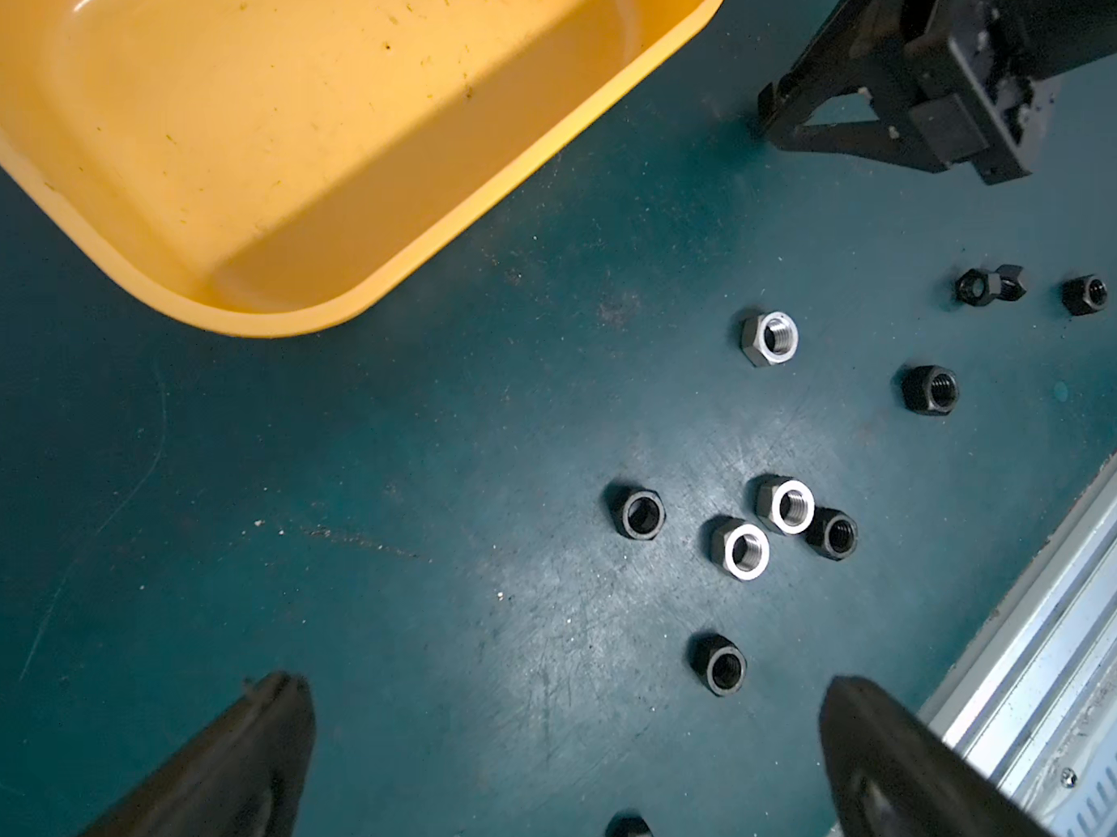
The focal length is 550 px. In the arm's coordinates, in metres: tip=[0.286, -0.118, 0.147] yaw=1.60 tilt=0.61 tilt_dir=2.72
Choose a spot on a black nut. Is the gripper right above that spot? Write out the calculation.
Black nut: at (929, 386)
Where the gripper would land: (472, 553)
Gap right in the picture ≈ 0.234 m
Gap up in the picture ≈ 0.068 m
Picture right, in the arm's axes = (cos(yaw), sin(yaw)) = (cos(1.60), sin(1.60)) = (-0.029, 1.000)
Picture up, in the arm's axes = (-sin(yaw), cos(yaw)) = (-1.000, -0.029)
Move = gap right × picture right + gap up × picture up = 0.234 × (-0.029, 1.000) + 0.068 × (-1.000, -0.029) = (-0.075, 0.232) m
Goal = tip + move = (0.286, -0.118) + (-0.075, 0.232) = (0.211, 0.114) m
Distance to move = √((-0.075)² + 0.232²) = 0.244 m
Lined up (within 0.02 m)? 0.244 ≥ 0.02, so no
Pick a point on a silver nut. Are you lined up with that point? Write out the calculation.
Silver nut: at (740, 545)
Where the gripper would land: (472, 553)
Gap right in the picture ≈ 0.126 m
Gap up in the picture ≈ -0.004 m
Picture right, in the arm's axes = (cos(yaw), sin(yaw)) = (cos(1.60), sin(1.60)) = (-0.029, 1.000)
Picture up, in the arm's axes = (-sin(yaw), cos(yaw)) = (-1.000, -0.029)
Move = gap right × picture right + gap up × picture up = 0.126 × (-0.029, 1.000) + (-0.004) × (-1.000, -0.029) = (0.000, 0.126) m
Goal = tip + move = (0.286, -0.118) + (0.000, 0.126) = (0.286, 0.008) m
Distance to move = √(0.000² + 0.126²) = 0.126 m
Lined up (within 0.02 m)? 0.126 ≥ 0.02, so no
